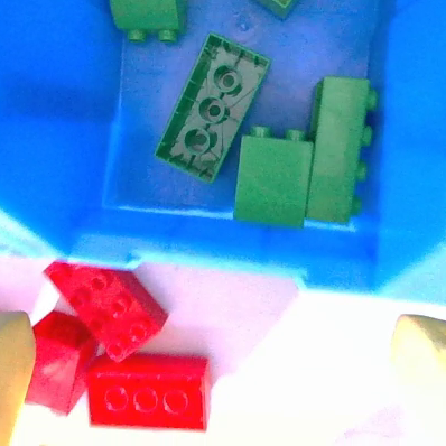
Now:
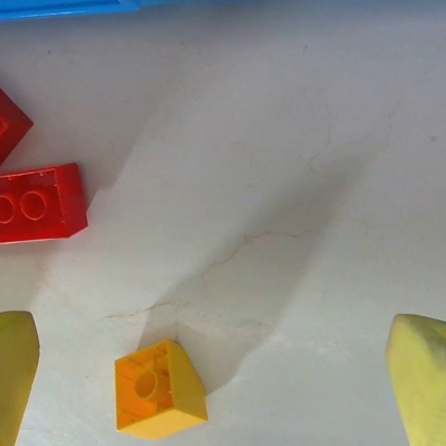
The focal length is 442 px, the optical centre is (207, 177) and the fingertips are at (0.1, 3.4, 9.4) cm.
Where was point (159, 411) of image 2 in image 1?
out of view
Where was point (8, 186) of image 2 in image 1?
[155, 383]
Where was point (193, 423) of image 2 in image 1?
out of view
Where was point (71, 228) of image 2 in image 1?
[205, 422]
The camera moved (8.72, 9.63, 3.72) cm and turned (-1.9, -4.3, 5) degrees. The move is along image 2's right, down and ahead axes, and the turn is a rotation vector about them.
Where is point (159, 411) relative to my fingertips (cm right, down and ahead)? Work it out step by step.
Same point in image 1: out of view, so can't triangulate
Depth by eye ≈ 19.0 cm
Right of the camera = (x - centre x) · depth / focal length = (159 - 207) · 19.0 / 442 = -2.1 cm
Down from the camera = (y - centre y) · depth / focal length = (411 - 177) · 19.0 / 442 = 10.1 cm
Offset = (right, down, depth) - fingertips = (-2.1, 10.1, 19.0) - (0.1, 3.4, 9.4) = (-2.2, 6.7, 9.6) cm
Would closing now pinch that exact spot? no
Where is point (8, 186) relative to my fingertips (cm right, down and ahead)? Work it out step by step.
Same point in image 1: (155, 383)
Lens distortion: small
Without the rotation = (155, 383) rotated by (1.9, 4.3, -5) degrees = (206, 367)
Disparity in x = 206 - 8 = 198 px
Pixels from centre = 206 - 207 = -1 px
Depth = (focal length · move right - pixels from centre · move ahead) / disparity = (442 · 8.72 - (-1) · 3.72) / 198 = (3854.24 - (-3.72)) / 198 = 3857.96 / 198 = 19.5 cm
Right of the camera = (x - centre x) · depth / focal length = (8 - 207) · 19.5 / 442 = -8.8 cm
Down from the camera = (y - centre y) · depth / focal length = (186 - 177) · 19.5 / 442 = 0.4 cm
Offset = (right, down, depth) - fingertips = (-8.8, 0.4, 19.5) - (0.1, 3.4, 9.4) = (-8.9, -3.0, 10.1) cm
Would closing now pinch that exact spot? no
